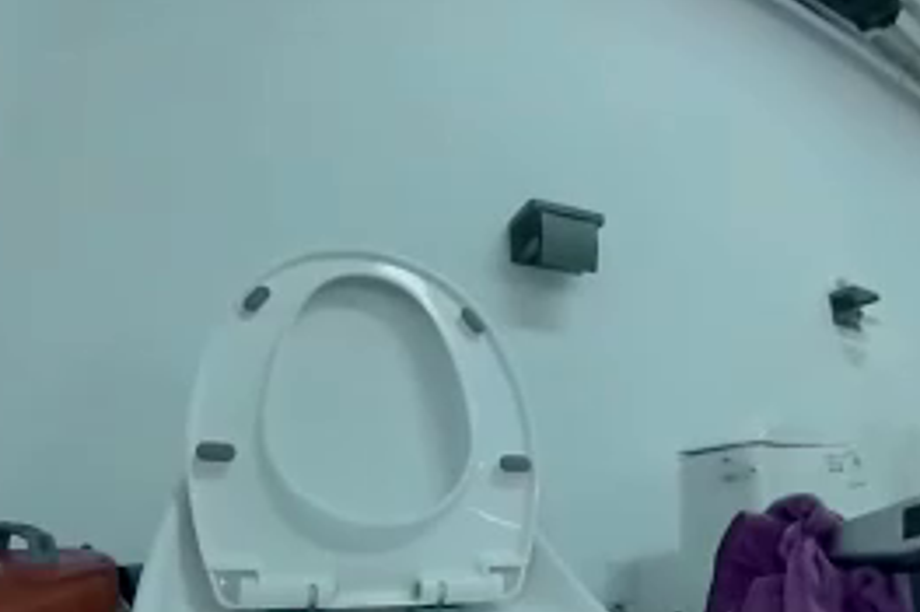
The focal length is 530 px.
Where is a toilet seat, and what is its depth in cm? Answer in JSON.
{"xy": [362, 438], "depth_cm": 56.6}
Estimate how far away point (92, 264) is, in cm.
85.0
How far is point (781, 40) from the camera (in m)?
1.621
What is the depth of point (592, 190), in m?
1.167
